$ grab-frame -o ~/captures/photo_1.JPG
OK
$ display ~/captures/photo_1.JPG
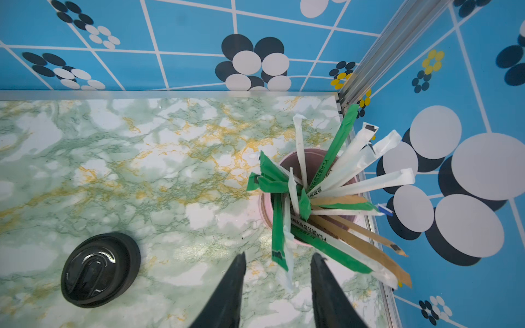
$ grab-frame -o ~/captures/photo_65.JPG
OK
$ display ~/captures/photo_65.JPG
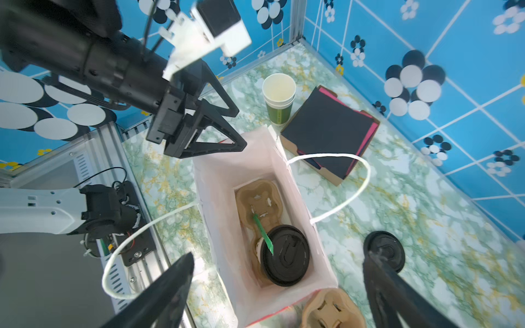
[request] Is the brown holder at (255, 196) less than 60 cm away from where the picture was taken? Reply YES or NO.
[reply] YES.
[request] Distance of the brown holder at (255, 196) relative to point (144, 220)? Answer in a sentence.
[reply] distance from point (144, 220) to the brown holder at (255, 196) is roughly 29.4 cm
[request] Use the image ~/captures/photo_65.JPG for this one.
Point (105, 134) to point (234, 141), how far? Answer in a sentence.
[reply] Point (105, 134) and point (234, 141) are 56.9 cm apart.
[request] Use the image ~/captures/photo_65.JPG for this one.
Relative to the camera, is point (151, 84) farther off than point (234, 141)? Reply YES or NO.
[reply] NO.
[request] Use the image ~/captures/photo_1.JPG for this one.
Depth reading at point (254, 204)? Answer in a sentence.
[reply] The distance between the lens and point (254, 204) is 35.6 cm.
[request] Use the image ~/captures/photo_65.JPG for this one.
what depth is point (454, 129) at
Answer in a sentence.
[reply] Point (454, 129) has a depth from the camera of 46.0 cm.
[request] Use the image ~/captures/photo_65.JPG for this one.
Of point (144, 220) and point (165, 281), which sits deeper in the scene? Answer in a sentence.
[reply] From the camera's viewpoint, the farther of point (144, 220) and point (165, 281) is point (144, 220).
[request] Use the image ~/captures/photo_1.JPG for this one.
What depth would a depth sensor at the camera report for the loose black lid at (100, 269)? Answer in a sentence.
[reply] In camera coordinates, the loose black lid at (100, 269) has a depth of 26.6 cm.
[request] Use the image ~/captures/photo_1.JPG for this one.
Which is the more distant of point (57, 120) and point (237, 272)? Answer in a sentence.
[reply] From the camera's viewpoint, the farther of point (57, 120) and point (237, 272) is point (57, 120).
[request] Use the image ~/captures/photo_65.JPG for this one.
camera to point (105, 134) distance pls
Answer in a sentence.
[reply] The distance between the lens and point (105, 134) is 56.0 cm.
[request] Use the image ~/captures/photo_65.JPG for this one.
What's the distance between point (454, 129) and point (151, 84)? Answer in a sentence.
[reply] Taking depth into account, point (454, 129) and point (151, 84) are 64.0 cm apart.
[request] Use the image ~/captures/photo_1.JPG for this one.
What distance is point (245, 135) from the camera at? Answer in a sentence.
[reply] The z-distance from the camera to point (245, 135) is 38.2 cm.
